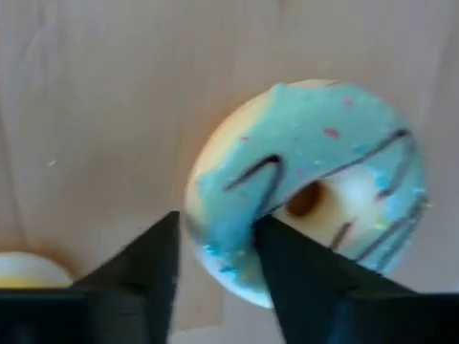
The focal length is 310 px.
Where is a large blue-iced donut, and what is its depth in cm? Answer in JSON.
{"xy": [324, 172], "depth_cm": 9.7}
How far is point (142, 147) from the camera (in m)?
0.122
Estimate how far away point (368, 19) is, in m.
0.128
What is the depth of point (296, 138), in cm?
9.2
